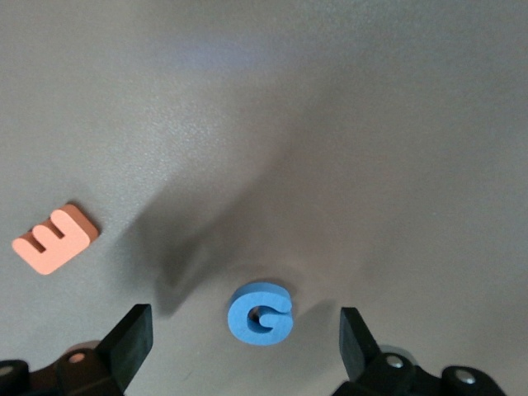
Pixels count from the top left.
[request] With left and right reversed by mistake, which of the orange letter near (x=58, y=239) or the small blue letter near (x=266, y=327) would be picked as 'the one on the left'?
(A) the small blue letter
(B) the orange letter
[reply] A
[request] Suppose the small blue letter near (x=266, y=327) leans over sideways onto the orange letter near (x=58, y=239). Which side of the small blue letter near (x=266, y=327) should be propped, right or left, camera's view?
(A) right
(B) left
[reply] B
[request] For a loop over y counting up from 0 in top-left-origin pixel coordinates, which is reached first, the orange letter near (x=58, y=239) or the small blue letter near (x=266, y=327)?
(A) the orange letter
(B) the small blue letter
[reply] A
